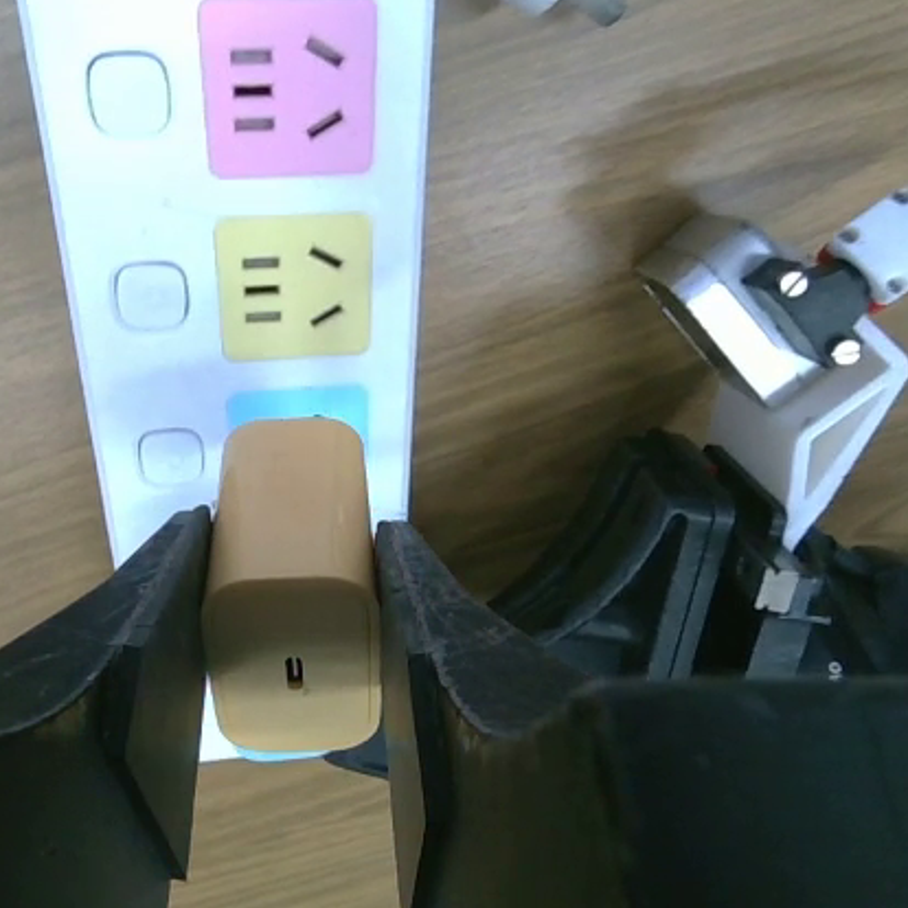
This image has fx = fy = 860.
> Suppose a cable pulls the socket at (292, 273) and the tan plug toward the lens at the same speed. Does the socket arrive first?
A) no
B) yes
A)
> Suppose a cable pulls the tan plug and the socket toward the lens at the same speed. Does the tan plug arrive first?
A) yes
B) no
A)
